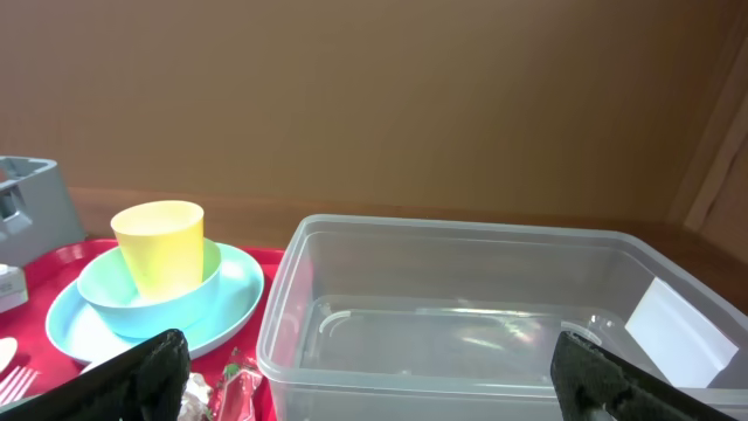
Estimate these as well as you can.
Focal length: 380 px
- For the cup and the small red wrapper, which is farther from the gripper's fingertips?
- The cup.
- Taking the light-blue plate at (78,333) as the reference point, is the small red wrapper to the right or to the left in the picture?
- Right.
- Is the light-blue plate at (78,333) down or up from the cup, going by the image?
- Down.
